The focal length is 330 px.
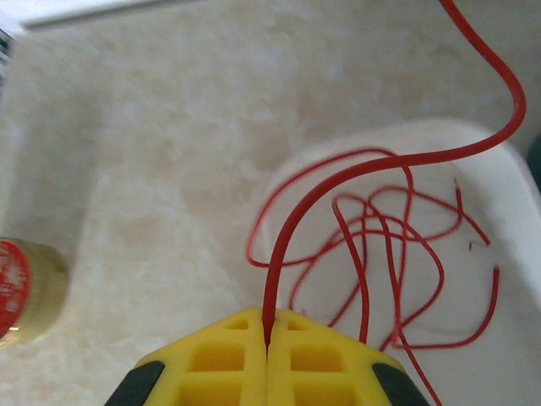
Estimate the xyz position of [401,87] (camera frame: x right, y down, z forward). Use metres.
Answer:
(0.121, -0.105, 0.294)

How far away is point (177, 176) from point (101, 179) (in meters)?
0.088

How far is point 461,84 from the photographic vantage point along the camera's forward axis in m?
0.283

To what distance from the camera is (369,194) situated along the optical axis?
0.272 metres

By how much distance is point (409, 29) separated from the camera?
12.10 inches

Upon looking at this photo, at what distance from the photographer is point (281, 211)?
0.289 m

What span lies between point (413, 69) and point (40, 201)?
1.301 feet

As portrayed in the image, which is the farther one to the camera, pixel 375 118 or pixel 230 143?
pixel 230 143

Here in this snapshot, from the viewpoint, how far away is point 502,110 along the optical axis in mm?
269

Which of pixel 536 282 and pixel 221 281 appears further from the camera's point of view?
pixel 221 281

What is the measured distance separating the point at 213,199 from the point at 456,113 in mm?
222

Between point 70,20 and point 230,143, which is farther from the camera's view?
point 70,20

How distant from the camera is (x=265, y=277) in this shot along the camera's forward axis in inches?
10.96

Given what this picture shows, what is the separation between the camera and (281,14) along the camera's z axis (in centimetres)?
34.4

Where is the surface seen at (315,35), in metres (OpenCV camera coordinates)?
(0.051, -0.170, 0.329)

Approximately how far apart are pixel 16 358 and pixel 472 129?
42.7 centimetres

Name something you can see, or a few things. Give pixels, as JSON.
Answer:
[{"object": "red cable", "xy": [272, 279]}]

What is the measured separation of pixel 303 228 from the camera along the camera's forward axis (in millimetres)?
279
